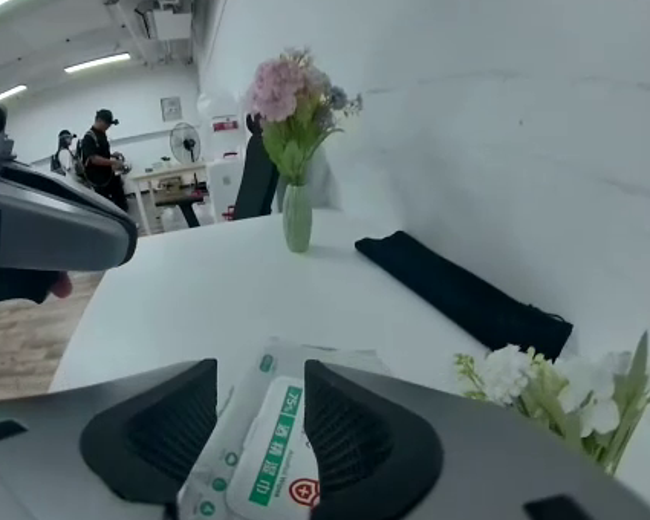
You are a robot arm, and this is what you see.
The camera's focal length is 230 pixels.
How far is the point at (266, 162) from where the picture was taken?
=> around 72 cm
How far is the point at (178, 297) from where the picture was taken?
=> around 30 cm
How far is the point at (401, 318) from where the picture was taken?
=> around 31 cm
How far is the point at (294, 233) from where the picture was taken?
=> around 43 cm
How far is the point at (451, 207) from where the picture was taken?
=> around 39 cm
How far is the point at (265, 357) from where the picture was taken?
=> around 21 cm
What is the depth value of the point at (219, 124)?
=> around 132 cm
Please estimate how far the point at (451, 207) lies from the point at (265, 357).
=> around 38 cm
